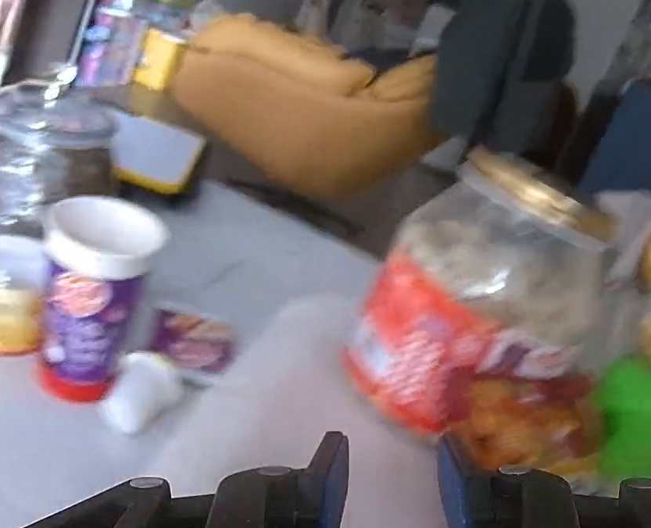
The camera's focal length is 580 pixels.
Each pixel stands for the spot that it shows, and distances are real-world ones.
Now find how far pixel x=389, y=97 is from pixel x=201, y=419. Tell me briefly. 1260 millimeters or so.
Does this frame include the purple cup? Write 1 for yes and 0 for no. 1
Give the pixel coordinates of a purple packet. x=193, y=338
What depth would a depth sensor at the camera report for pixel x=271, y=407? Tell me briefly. About 265 millimeters from the camera.
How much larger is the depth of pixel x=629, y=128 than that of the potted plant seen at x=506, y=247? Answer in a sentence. I don't see a potted plant.
